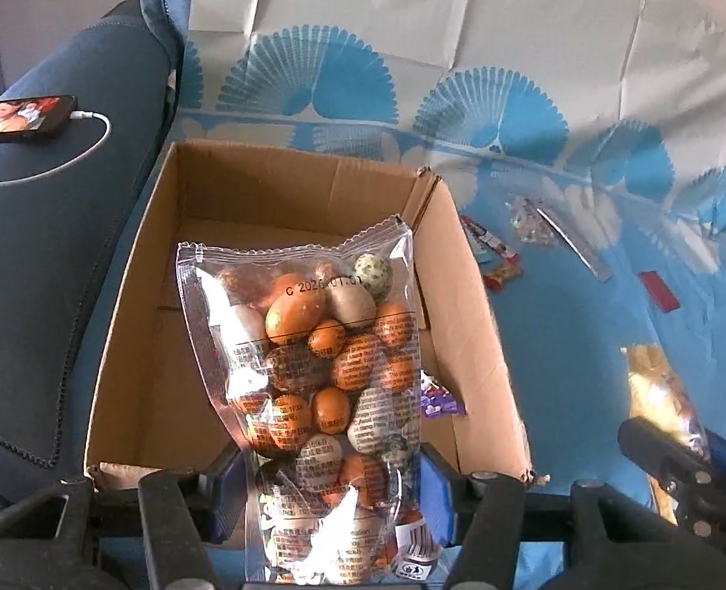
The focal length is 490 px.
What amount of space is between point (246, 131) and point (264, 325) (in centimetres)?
60.7

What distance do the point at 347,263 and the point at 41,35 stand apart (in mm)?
1029

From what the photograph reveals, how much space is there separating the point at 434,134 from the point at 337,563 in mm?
699

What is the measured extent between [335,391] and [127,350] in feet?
0.784

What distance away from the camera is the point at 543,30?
670mm

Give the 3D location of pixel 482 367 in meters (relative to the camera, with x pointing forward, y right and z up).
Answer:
(0.381, 0.097, -0.057)

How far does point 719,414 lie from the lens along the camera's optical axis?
0.548 m

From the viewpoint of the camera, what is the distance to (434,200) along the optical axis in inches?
20.35

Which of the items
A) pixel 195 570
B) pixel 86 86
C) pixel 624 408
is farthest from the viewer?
pixel 624 408

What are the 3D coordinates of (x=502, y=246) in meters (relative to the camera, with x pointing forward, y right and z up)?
(0.653, 0.193, 0.069)

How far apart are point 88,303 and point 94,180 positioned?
0.122 metres

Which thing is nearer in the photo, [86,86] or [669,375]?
[669,375]

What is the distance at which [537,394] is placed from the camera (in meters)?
0.502

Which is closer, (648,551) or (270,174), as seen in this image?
(648,551)

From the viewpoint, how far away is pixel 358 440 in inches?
5.55

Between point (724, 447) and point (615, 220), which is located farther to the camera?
point (615, 220)

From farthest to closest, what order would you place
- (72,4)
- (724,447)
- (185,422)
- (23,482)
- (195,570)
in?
(72,4) → (185,422) → (23,482) → (724,447) → (195,570)

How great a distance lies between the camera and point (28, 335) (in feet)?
0.982

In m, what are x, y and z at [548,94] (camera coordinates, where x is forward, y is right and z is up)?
(0.724, 0.312, 0.339)

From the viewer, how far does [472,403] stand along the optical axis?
390mm

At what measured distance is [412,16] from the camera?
0.650 metres

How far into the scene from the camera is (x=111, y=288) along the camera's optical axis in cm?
44.2
